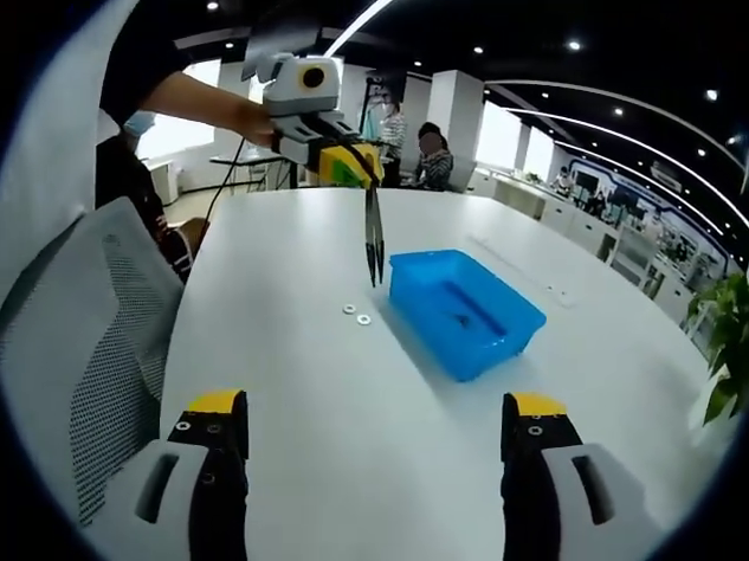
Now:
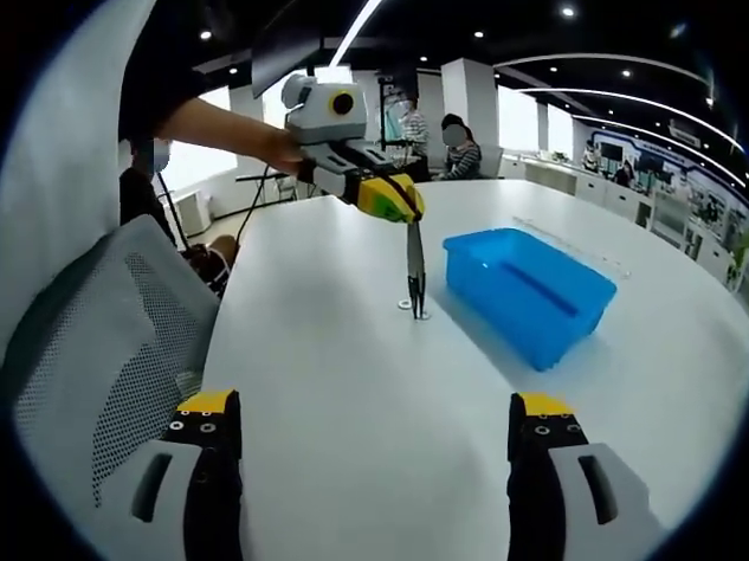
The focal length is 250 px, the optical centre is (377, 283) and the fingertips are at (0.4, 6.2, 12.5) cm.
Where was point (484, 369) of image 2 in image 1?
[414, 379]
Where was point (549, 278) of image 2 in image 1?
[486, 301]
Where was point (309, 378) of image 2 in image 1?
[261, 369]
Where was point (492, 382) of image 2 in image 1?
[420, 392]
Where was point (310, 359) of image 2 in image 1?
[263, 352]
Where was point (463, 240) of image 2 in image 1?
[408, 259]
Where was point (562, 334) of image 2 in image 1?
[486, 352]
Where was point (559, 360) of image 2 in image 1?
[480, 374]
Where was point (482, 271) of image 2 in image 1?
[421, 290]
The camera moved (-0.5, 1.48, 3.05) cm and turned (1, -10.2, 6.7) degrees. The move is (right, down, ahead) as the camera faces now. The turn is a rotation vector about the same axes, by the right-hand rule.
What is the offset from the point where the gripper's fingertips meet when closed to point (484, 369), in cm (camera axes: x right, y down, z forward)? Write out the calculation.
Match in image 1: (414, 379)
Lens distortion: too large to triangulate
Depth ≈ 17.7 cm
Right of the camera ≈ 8.5 cm
Down from the camera ≈ 6.9 cm
Offset = (right, down, depth) − fingertips = (8.5, 6.9, 17.7) − (0.4, 6.2, 12.5) = (8.1, 0.7, 5.2) cm
Would the fingertips close on that exact spot? no
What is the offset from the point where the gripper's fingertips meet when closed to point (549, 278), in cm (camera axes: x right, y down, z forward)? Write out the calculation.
Match in image 1: (486, 301)
Lens distortion: too large to triangulate
Depth ≈ 24.5 cm
Right of the camera ≈ 20.3 cm
Down from the camera ≈ -0.6 cm
Offset = (right, down, depth) − fingertips = (20.3, -0.6, 24.5) − (0.4, 6.2, 12.5) = (19.9, -6.8, 12.0) cm
Would the fingertips close on that exact spot? no
